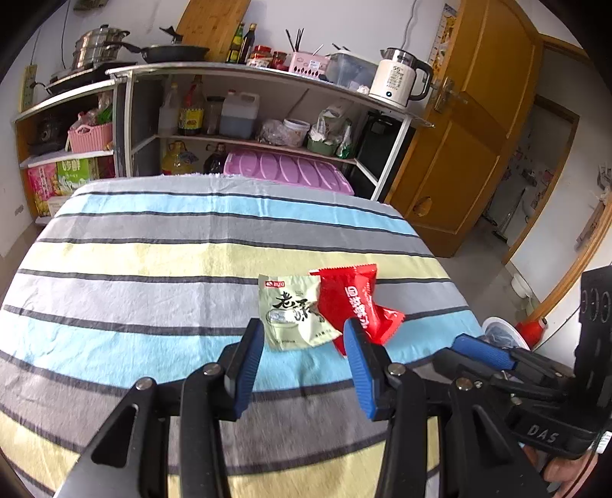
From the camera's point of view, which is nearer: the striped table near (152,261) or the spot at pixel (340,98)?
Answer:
striped table near (152,261)
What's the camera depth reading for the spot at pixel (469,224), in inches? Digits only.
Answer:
50.4
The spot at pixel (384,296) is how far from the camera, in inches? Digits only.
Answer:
9.6
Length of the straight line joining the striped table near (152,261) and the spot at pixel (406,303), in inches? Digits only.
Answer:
10.7
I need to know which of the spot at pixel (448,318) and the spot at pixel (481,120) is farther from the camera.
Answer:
spot at pixel (481,120)
